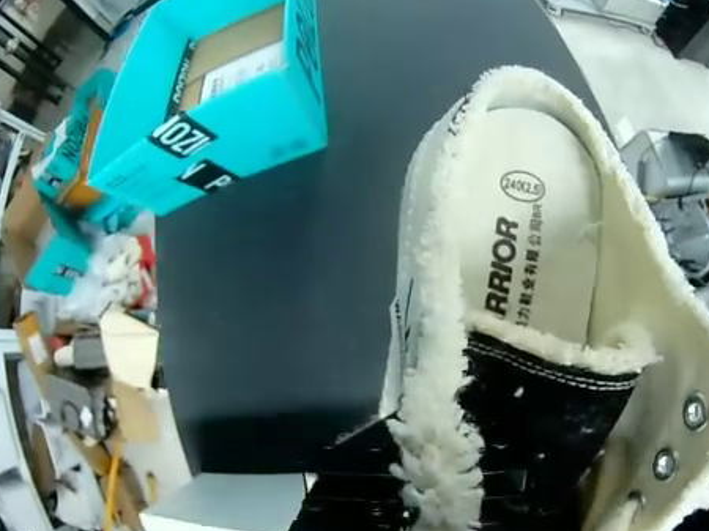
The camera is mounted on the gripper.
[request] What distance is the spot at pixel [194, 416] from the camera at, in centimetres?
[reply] 39.0 cm
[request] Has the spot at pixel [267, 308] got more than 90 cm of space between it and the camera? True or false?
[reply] false
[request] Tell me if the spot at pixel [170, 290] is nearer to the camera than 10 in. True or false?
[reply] false
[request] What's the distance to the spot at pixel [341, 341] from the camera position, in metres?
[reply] 0.367 m
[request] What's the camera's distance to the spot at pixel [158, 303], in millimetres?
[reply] 429 mm
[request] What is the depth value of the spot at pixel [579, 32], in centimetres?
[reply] 112.7 cm
